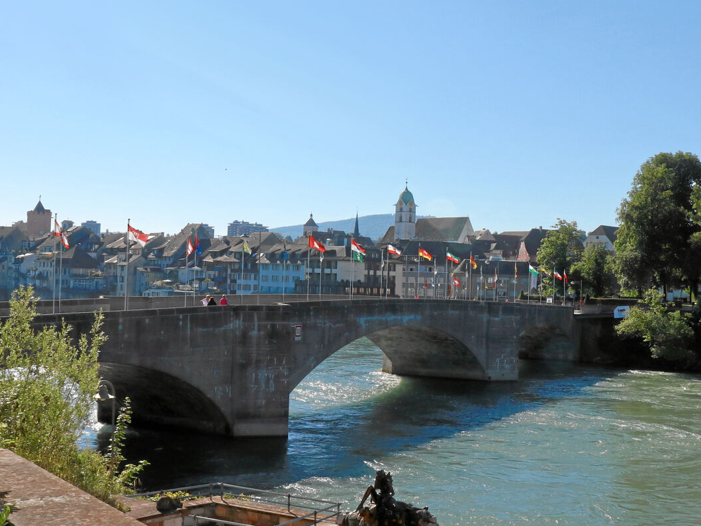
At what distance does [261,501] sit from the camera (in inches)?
903

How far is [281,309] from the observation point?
114 ft

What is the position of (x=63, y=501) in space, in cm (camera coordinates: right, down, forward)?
(-270, 223, 716)

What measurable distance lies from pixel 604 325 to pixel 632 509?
153 feet

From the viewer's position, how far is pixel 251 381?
3313 centimetres

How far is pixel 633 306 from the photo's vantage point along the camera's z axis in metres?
69.2

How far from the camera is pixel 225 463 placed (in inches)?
1137

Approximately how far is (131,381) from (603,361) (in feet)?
156

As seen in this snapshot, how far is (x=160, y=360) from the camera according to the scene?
29.5 m

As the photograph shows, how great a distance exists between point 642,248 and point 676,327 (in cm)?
841

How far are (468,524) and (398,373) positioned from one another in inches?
1381

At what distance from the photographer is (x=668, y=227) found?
66.7 metres

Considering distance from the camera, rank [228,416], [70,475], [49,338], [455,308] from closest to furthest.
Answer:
[70,475] < [49,338] < [228,416] < [455,308]

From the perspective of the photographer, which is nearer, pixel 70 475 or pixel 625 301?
pixel 70 475

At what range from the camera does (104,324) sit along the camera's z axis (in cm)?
2669

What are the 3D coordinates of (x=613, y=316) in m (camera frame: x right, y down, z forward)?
(24.11, 4.94, 69.74)

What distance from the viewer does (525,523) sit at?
23.0m

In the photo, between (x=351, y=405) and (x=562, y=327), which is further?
(x=562, y=327)

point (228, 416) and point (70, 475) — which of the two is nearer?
point (70, 475)

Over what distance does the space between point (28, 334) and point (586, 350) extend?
63.3 m

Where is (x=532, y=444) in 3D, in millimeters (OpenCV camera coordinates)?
(8082, 8041, 33847)

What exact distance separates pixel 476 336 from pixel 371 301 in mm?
13541

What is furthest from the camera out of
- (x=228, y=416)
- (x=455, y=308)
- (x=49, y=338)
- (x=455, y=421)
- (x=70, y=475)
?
(x=455, y=308)
